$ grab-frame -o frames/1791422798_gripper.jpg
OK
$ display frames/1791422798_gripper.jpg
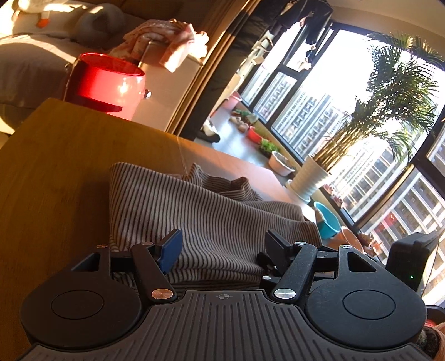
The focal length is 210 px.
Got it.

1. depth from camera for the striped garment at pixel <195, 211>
0.19m.
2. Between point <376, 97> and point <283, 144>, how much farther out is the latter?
1.27m.
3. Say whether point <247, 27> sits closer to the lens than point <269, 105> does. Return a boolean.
True
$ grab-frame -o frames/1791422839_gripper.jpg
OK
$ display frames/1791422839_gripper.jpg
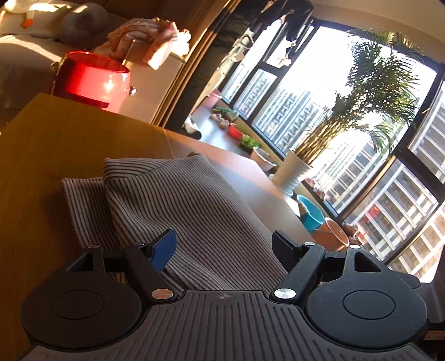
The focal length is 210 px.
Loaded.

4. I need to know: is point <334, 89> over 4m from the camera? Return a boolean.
False
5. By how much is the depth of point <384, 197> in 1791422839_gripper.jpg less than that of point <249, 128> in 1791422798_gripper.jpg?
1.31m.
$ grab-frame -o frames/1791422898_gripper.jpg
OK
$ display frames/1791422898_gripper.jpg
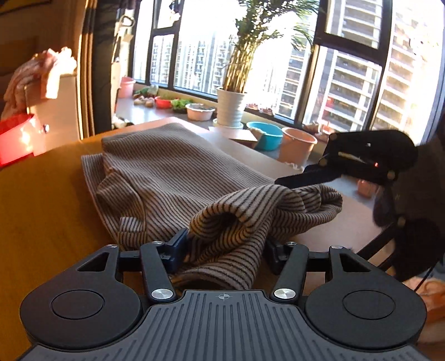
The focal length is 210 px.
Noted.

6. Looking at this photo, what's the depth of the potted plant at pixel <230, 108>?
1.90m.
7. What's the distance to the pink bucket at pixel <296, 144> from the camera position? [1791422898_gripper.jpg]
1.53m.
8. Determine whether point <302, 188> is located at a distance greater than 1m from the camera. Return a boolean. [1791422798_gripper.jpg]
True
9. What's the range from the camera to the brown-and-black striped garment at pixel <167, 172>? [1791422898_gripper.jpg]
0.23m.
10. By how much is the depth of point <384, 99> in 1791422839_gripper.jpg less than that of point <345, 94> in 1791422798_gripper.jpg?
0.71m.
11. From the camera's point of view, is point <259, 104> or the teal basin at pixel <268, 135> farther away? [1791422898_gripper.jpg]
Point <259, 104>.
